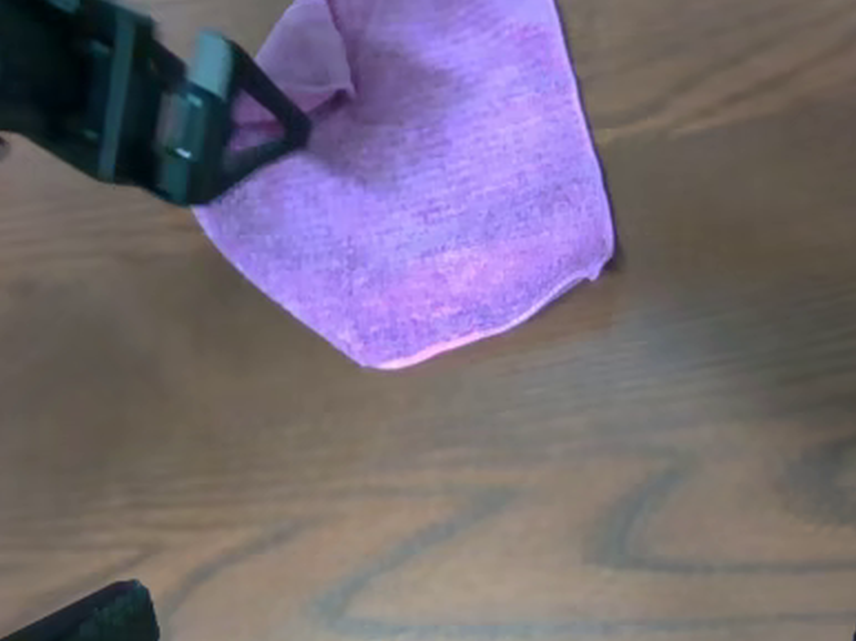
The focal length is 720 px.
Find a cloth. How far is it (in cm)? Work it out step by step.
Pixel: (420, 229)
Opposite edges: (201, 219), (582, 114)
Size in the image = √((582 - 201)² + (219 - 114)²) = 395 px
Physical size ≈ 22.9 cm
Depth = focal length × physical size / size in the image = 720 × 22.9 / 395 = 41.7 cm
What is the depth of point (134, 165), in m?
0.274
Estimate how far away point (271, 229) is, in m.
0.418
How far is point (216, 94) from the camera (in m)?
0.268
